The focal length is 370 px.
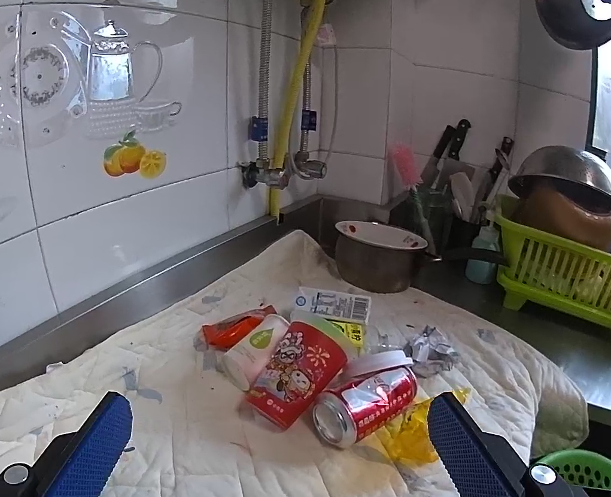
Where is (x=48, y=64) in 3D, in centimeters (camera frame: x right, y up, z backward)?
(-25.7, 20.2, -27.9)

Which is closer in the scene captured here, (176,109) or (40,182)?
(40,182)

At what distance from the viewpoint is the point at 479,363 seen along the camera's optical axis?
1.593 ft

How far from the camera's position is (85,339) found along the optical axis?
368 mm

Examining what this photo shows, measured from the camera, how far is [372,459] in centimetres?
33.5

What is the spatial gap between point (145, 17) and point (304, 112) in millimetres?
368

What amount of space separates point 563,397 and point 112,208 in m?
0.682

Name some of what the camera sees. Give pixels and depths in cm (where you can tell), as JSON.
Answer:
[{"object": "green perforated basket", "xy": [576, 467]}, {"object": "yellow plastic wrapper", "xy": [409, 432], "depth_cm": 33.1}, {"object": "green dish rack", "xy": [581, 279], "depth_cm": 56.5}, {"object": "red soda can", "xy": [364, 405], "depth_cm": 33.6}, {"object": "white milk carton", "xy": [333, 303], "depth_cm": 51.8}, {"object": "orange wrapper", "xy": [232, 329]}]

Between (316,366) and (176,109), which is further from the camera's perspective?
(176,109)

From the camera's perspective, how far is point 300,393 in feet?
1.162

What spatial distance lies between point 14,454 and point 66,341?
5.86 inches

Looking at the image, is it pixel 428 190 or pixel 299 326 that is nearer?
pixel 299 326

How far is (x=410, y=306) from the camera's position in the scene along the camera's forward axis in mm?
634

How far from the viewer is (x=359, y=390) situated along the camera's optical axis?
34.9cm

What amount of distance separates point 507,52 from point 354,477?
968 millimetres

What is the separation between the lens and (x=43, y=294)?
33.5 centimetres

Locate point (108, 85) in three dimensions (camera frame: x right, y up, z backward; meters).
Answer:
(-0.222, 0.196, -0.354)

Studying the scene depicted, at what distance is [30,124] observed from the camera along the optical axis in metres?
0.282
